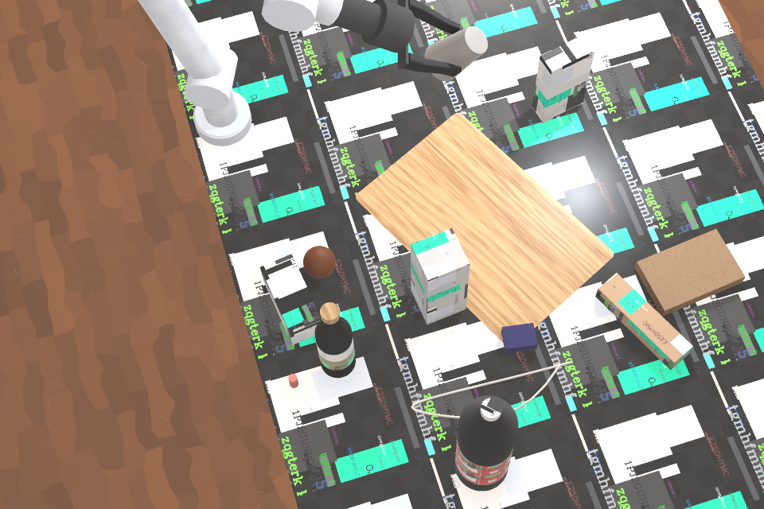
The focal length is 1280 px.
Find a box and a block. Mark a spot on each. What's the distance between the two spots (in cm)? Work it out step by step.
Box: at (689, 272), depth: about 220.3 cm
Block: at (519, 338), depth: about 216.5 cm
Offset in the image plane: about 31.8 cm
Depth offset = 220.3 - 216.5 = 3.8 cm
Straight-line distance = sqrt(offset in the image plane^2 + depth offset^2) = sqrt(31.8^2 + 3.8^2) = 32.0 cm
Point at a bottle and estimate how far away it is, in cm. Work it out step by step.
Pixel: (334, 342)
Edges: (316, 343), (352, 337)
Span in the image = sqrt((352 - 316)^2 + (343 - 337)^2) = 36 px
Real span: about 5.9 cm
Depth = focal length * real span / span in the image = 1280 * 5.9 / 36 = 209.8 cm
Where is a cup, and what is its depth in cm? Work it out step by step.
Pixel: (458, 49)
Edges: (438, 61), (486, 39)
Span in the image = sqrt((486 - 438)^2 + (61 - 39)^2) = 53 px
Real span: about 8.4 cm
Depth = focal length * real span / span in the image = 1280 * 8.4 / 53 = 202.9 cm
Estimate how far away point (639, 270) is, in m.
2.22
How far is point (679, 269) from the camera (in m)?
2.21
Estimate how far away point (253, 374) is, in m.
2.98
